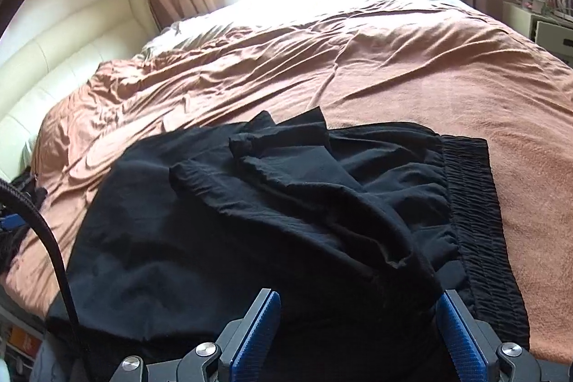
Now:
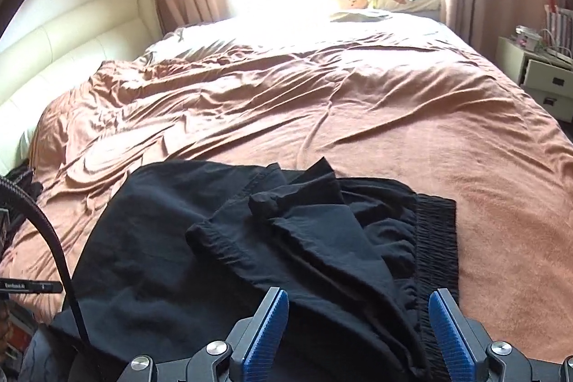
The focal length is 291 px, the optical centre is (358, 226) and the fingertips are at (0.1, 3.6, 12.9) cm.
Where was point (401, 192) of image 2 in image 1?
[421, 133]
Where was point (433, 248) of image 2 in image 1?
[468, 189]
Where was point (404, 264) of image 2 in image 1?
[435, 207]
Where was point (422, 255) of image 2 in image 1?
[457, 197]
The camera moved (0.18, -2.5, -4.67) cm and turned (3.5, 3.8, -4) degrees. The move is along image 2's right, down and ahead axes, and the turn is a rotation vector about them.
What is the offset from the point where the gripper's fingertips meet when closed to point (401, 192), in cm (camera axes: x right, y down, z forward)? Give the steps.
Match in image 1: (421, 133)
Lens distortion: too large to triangulate
Depth ≈ 30.4 cm
Right of the camera = (x − centre x) × depth ÷ focal length = (401 − 358) × 30.4 ÷ 291 = 4.5 cm
Down from the camera = (y − centre y) × depth ÷ focal length = (192 − 226) × 30.4 ÷ 291 = -3.6 cm
Offset = (right, down, depth) − fingertips = (4.5, -3.6, 30.4) − (0.1, 3.6, 12.9) = (4.4, -7.2, 17.5) cm
If I closed now, would that point be between the fingertips? no
